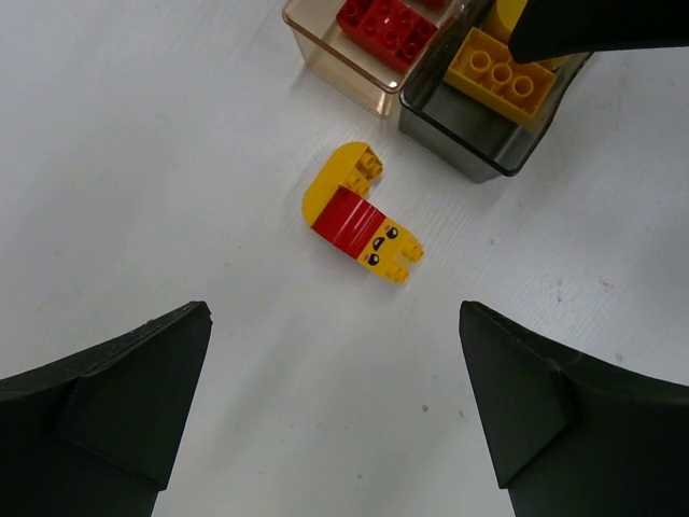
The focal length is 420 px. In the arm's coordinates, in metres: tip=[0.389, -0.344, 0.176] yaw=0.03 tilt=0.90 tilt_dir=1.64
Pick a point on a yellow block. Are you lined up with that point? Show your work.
Yellow block: pixel (484, 70)
Going straight down, the gripper lands at: (350, 289)
Offset right in the image ≈ 0.088 m
Offset up in the image ≈ 0.142 m
Image right, in the arm's axes = (cos(yaw), sin(yaw)) = (cos(0.03), sin(0.03)) = (1.000, 0.030)
Image up, in the arm's axes = (-sin(yaw), cos(yaw)) = (-0.030, 1.000)
Move = offset right * image right + offset up * image up = 0.088 * (1.000, 0.030) + 0.142 * (-0.030, 1.000) = (0.084, 0.145) m
Target = tip + move = (0.389, -0.344) + (0.084, 0.145) = (0.473, -0.199) m
Length of the move = sqrt(0.084^2 + 0.145^2) = 0.168 m
Lined up (within 0.02 m)? 0.168 >= 0.02, so no
